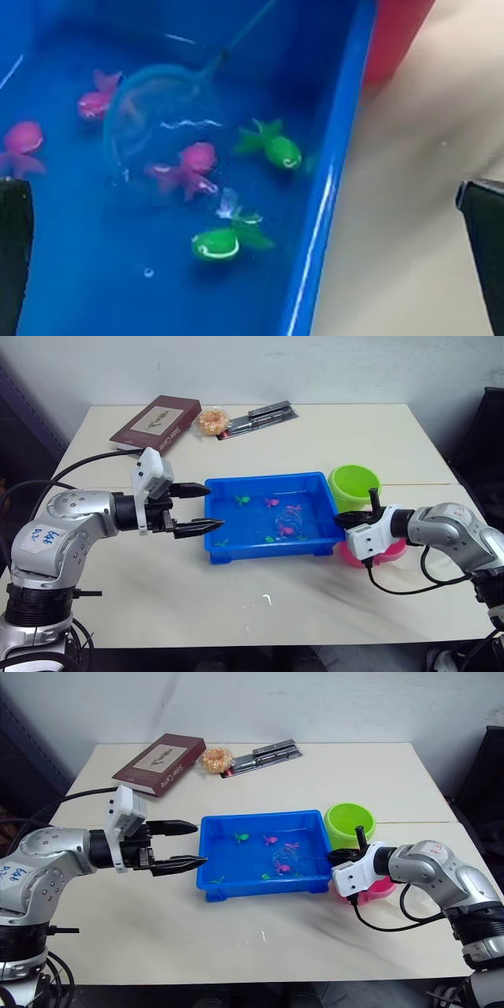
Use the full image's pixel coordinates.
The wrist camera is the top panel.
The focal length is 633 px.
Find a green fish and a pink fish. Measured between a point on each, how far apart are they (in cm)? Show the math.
Green fish: pixel (233, 243), depth ≈ 29.5 cm
Pink fish: pixel (186, 170), depth ≈ 31.6 cm
Difference across the image ≈ 4.2 cm
Depth difference = 31.6 − 29.5 = 2.1 cm
Distance = √(difference across the image² + depth difference²) = √(4.2² + 2.1²) = 4.7 cm
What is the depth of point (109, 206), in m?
0.301
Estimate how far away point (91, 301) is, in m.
0.273
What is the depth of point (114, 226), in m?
0.295
